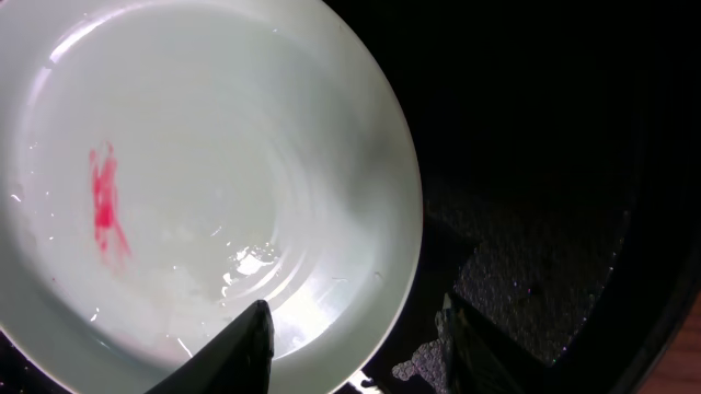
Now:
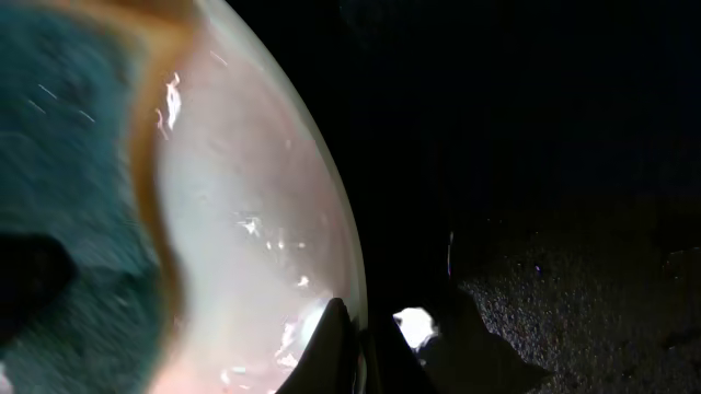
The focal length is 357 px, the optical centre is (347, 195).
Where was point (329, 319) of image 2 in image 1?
on the gripper
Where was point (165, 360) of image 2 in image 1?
[178, 289]
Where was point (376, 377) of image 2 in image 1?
on the gripper
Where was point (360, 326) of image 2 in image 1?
on the gripper
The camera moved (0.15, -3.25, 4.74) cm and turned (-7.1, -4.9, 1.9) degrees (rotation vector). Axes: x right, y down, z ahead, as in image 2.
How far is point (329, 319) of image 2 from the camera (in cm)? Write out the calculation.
In image 1: it moves with the camera, so can't triangulate
Estimated depth ≈ 7.8 cm
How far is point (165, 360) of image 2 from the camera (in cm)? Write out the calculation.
In image 1: (178, 289)
Lens distortion: small
Corrected for the turn = (178, 289) rotated by (7.1, 4.9, -1.9) degrees = (220, 245)
Parallax in y = 245 - 360 = -115 px
Pixels from centre = 245 - 195 = 50 px
Depth = (focal length · move down - pixels from centre · move ahead) / parallax = (357 · (-3.25) - 50 · 4.74) / (-115) = (-1160.25 - 237) / (-115) = -1397.25 / (-115) = 12.2 cm
